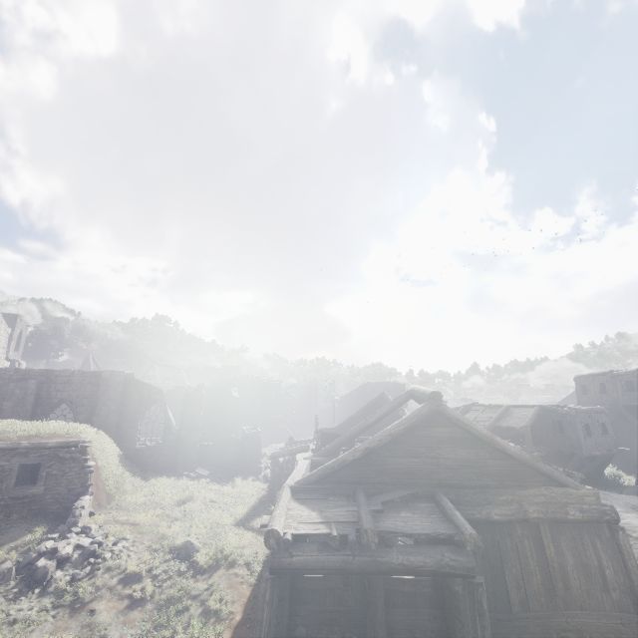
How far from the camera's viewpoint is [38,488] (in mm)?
12914

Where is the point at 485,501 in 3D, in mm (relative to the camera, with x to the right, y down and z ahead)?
(4838, 5300, 9242)

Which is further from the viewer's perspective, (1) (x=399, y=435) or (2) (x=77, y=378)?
(2) (x=77, y=378)

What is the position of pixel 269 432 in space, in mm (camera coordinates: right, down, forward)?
(-7348, 16848, 47500)

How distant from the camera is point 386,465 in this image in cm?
970

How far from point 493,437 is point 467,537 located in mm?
3412

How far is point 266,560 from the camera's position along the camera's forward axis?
38.6ft

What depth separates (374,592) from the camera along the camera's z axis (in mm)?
8383

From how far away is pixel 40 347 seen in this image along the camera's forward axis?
74.7 meters

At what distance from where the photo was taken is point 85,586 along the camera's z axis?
31.3ft

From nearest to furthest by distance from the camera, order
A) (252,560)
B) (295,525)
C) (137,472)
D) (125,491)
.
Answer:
(295,525)
(252,560)
(125,491)
(137,472)

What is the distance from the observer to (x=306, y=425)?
233 ft

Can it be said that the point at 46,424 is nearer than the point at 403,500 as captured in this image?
No

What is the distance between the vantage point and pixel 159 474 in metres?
20.3

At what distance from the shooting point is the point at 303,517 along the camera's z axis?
26.6 feet

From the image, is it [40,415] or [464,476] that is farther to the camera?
[40,415]

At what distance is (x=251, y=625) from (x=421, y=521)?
18.2ft

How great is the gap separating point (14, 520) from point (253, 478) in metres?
14.0

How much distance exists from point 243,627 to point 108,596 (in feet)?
13.7

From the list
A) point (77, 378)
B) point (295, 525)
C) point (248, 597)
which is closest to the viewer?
point (295, 525)

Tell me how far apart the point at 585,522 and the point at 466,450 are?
11.6 ft

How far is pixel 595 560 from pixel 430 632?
15.9 ft

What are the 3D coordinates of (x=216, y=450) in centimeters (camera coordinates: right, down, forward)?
(-769, 987, 2402)
